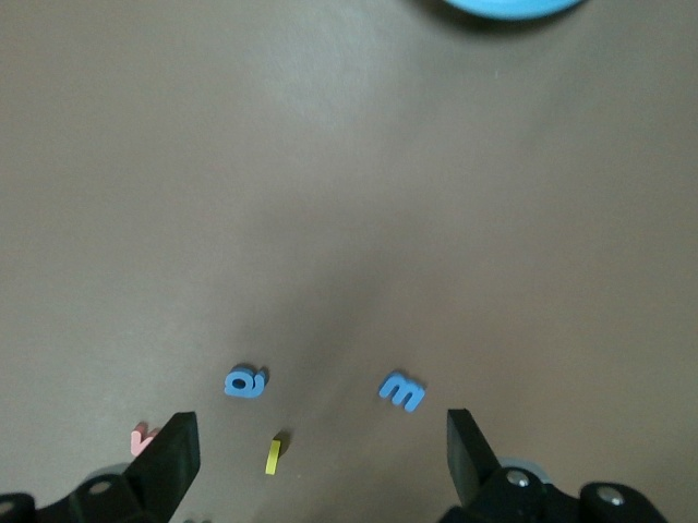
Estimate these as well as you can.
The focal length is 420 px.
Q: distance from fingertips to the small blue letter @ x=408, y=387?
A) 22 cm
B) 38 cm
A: A
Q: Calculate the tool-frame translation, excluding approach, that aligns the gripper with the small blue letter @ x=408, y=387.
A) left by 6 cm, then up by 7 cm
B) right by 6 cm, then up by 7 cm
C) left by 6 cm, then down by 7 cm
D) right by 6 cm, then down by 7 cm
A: D
